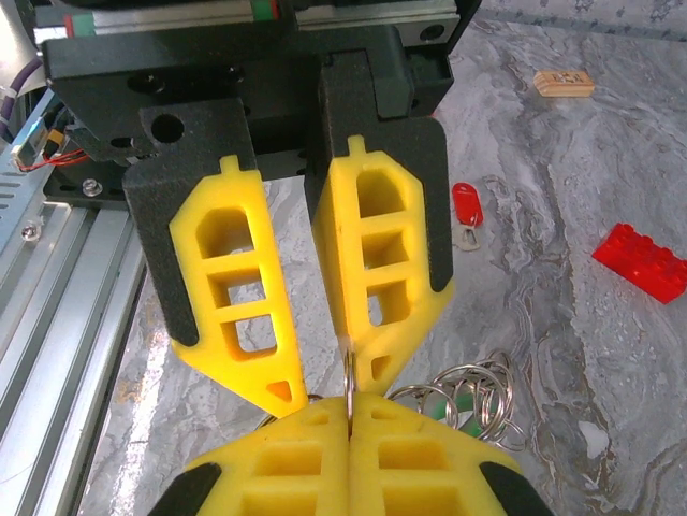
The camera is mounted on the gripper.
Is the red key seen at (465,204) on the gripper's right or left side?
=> right
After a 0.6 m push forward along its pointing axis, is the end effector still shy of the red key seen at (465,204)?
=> no
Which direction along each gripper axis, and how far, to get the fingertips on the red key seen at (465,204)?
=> 0.102 m right, 0.038 m down, 0.270 m forward
